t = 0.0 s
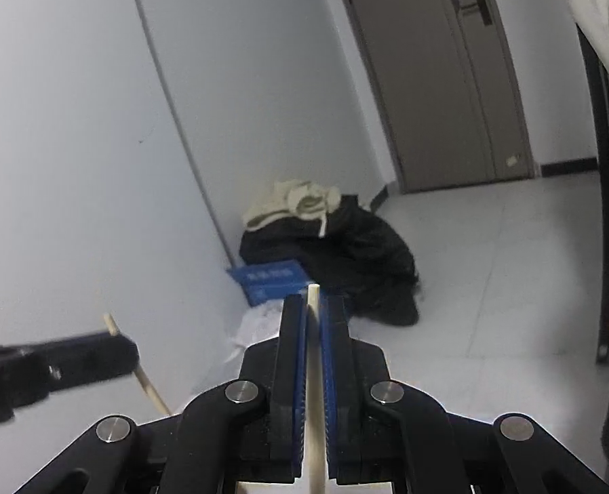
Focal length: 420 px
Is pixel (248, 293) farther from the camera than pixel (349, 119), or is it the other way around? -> pixel (349, 119)
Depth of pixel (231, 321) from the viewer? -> 1.43 metres
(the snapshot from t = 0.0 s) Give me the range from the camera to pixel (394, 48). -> 2.18 metres
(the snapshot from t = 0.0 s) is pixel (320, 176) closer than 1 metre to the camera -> no
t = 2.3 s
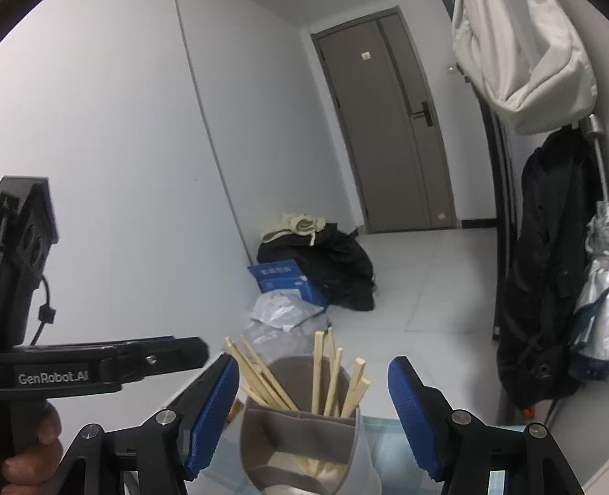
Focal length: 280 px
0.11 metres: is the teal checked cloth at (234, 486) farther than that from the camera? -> yes
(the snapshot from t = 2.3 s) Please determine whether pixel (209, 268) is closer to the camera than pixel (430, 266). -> yes
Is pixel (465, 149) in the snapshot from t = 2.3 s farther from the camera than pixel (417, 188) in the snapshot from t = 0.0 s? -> no
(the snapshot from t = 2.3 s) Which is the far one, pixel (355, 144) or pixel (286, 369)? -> pixel (355, 144)
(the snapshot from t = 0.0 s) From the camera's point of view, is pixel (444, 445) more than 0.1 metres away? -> no
